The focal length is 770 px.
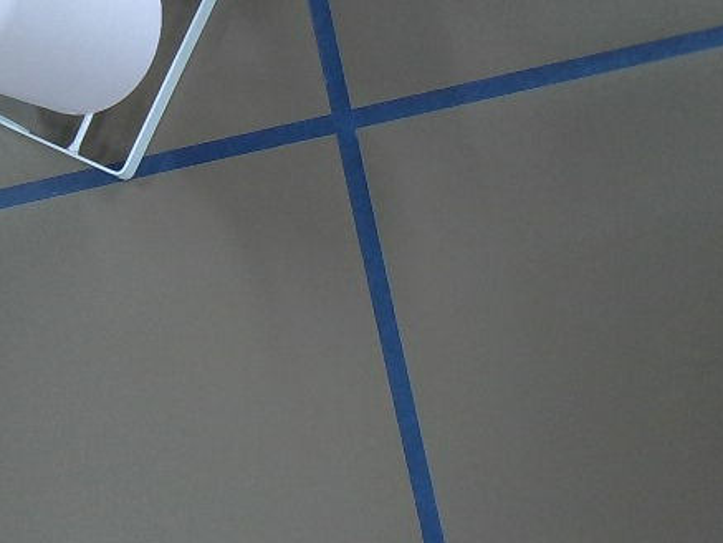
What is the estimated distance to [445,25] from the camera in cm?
38.6

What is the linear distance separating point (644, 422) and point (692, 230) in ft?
0.313

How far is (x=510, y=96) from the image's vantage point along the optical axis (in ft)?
1.262

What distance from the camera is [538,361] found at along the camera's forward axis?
378mm

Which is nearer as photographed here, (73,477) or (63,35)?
(63,35)

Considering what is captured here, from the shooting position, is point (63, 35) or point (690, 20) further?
point (690, 20)

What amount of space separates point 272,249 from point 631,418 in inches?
7.58

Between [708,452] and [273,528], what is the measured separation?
0.214 meters

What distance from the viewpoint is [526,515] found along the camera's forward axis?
374mm

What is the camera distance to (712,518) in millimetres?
374

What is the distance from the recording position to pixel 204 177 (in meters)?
0.382

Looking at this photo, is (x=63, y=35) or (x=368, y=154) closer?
(x=63, y=35)

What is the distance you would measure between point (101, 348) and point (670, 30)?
12.55 inches

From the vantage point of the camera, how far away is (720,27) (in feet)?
1.269

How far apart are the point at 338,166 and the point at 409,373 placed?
10.8 cm

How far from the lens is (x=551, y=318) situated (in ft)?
1.243

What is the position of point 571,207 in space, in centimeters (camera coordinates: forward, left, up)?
(38.2, -10.2, 3.1)

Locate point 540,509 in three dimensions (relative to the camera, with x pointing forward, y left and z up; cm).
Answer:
(37.4, -8.7, -11.5)

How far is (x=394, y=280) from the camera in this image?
38.0cm

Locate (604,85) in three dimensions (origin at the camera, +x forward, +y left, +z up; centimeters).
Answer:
(38.5, -11.7, 9.0)

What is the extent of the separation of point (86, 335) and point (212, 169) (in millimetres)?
104
